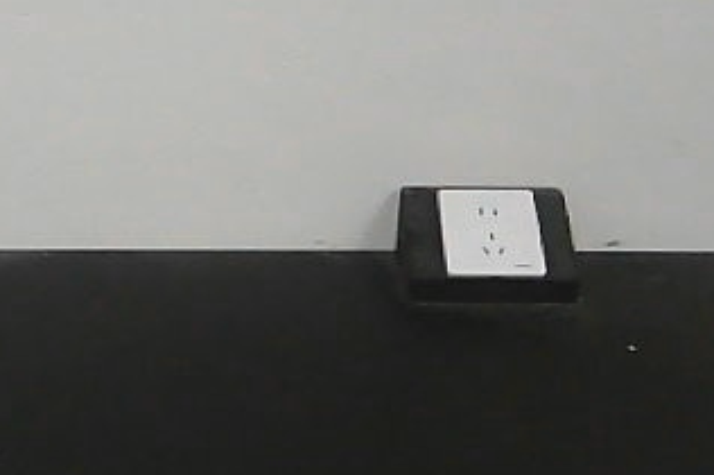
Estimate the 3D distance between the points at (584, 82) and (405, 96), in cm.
15.8
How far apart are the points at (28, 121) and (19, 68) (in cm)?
5.0
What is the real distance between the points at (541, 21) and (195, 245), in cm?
37.2
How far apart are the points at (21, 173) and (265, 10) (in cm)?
27.1
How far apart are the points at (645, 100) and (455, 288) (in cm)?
24.5
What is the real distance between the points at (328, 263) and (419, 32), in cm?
23.4
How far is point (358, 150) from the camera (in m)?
1.010
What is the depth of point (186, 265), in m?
1.035
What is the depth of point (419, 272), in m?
0.967
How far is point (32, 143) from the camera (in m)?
1.008
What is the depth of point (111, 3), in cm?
95.4
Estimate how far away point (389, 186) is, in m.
1.026
